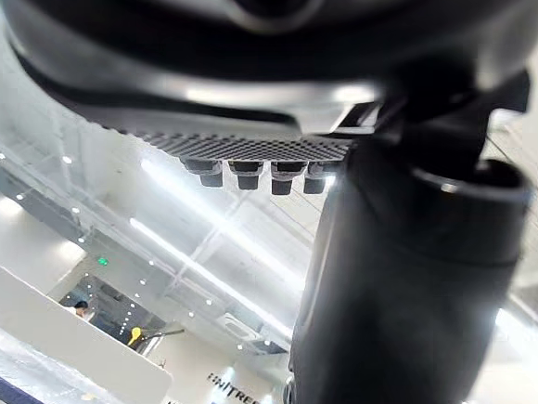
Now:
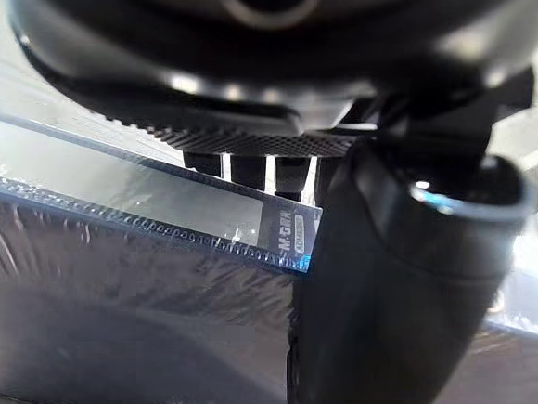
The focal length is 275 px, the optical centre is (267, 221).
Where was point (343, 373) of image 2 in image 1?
on the gripper
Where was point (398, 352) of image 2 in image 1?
on the gripper
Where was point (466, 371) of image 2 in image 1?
out of view
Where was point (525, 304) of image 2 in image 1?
out of view
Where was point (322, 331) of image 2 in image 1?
on the gripper
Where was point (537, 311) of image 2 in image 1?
out of view
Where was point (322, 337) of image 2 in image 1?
on the gripper
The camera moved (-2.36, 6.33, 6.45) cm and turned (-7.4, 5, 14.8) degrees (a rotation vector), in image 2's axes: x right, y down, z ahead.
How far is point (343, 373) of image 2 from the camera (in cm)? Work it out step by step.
Same point in image 1: it moves with the camera, so can't triangulate
Depth by eye ≈ 5.8 cm
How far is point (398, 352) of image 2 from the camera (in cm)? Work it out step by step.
Same point in image 1: it moves with the camera, so can't triangulate
Depth by eye ≈ 5.1 cm
